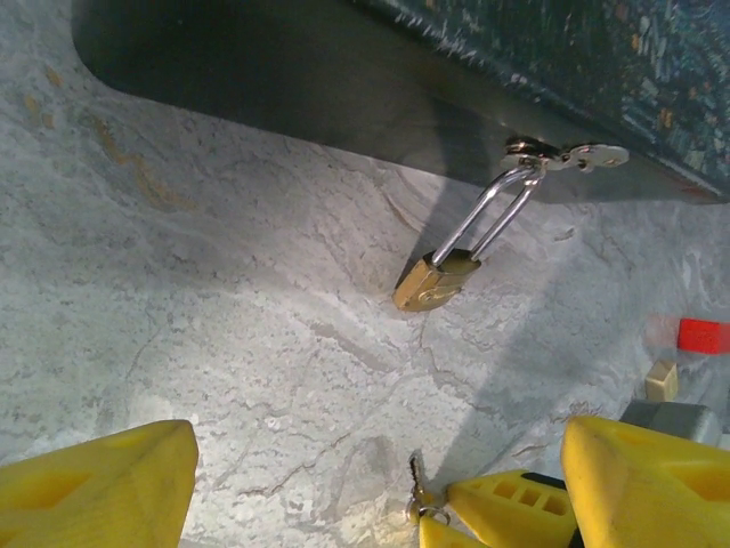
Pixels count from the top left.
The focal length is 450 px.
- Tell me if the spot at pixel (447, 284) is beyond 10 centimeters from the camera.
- Yes.
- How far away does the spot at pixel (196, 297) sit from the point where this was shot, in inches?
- Roughly 5.3 inches.
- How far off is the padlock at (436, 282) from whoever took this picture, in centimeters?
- Roughly 16.9 centimeters.
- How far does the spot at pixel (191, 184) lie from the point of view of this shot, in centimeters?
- Roughly 13.1 centimeters.
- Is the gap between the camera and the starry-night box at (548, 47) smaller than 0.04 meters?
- No.
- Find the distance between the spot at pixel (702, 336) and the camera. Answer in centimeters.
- Roughly 38.9 centimeters.
